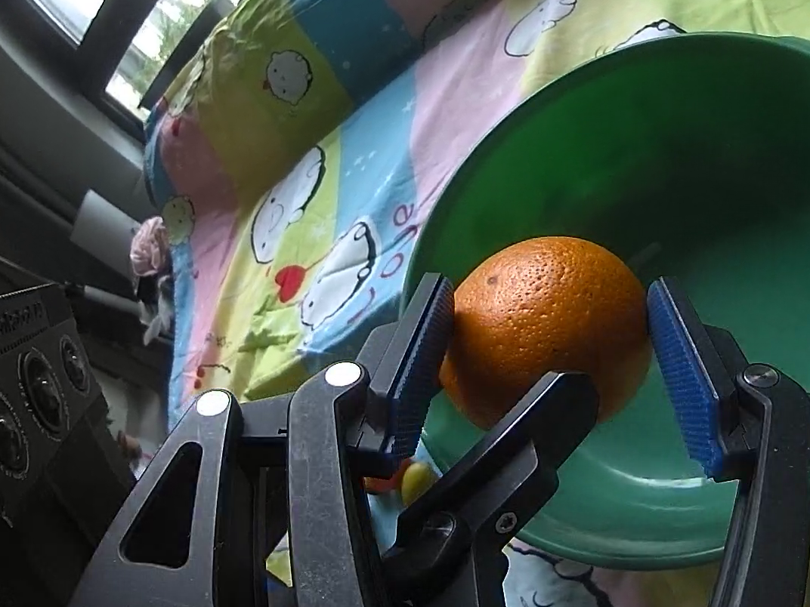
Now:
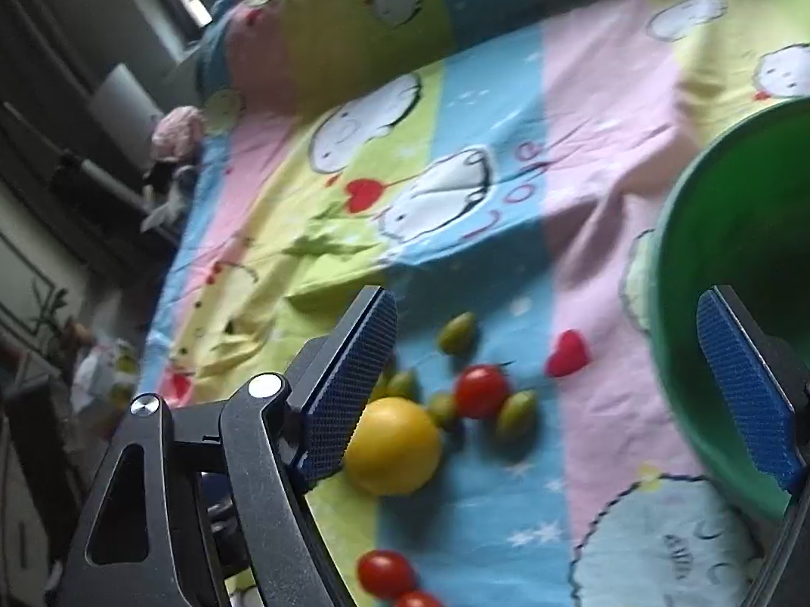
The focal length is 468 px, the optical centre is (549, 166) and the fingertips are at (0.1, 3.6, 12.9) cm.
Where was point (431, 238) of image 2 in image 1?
[331, 324]
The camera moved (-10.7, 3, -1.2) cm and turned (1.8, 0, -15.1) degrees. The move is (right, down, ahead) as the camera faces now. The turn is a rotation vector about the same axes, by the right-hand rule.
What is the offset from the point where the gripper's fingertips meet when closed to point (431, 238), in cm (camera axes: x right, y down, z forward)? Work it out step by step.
Same point in image 1: (331, 324)
Lens distortion: too large to triangulate
Estimated depth ≈ 31.4 cm
Right of the camera ≈ -8.1 cm
Down from the camera ≈ 5.0 cm
Offset = (right, down, depth) - fingertips = (-8.1, 5.0, 31.4) - (0.1, 3.6, 12.9) = (-8.2, 1.4, 18.5) cm
Would the fingertips close on that exact spot? no
